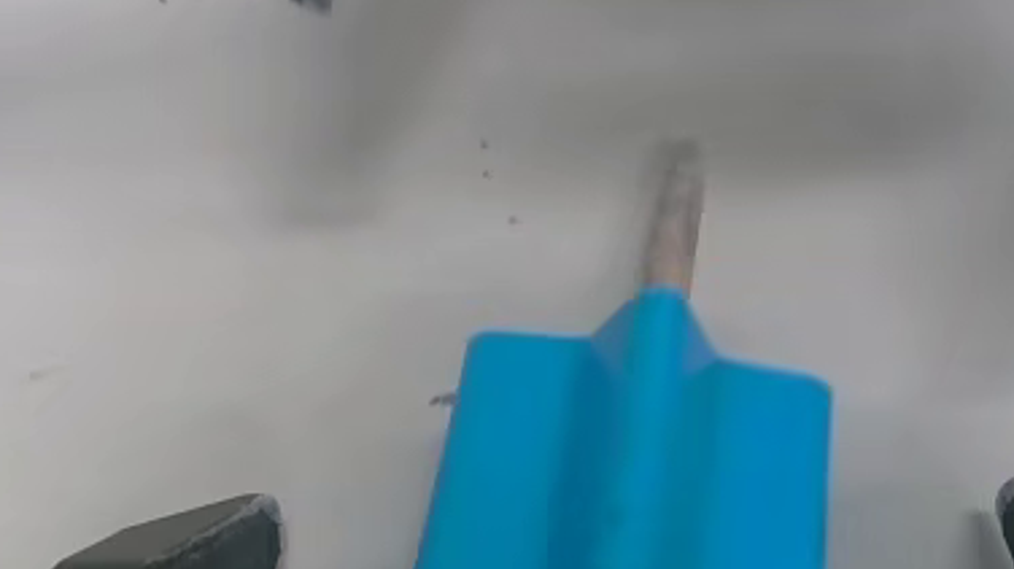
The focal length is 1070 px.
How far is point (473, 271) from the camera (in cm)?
12.2
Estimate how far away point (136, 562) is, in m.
0.074
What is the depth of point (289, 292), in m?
0.121
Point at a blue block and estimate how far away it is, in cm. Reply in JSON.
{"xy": [627, 527], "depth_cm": 7.9}
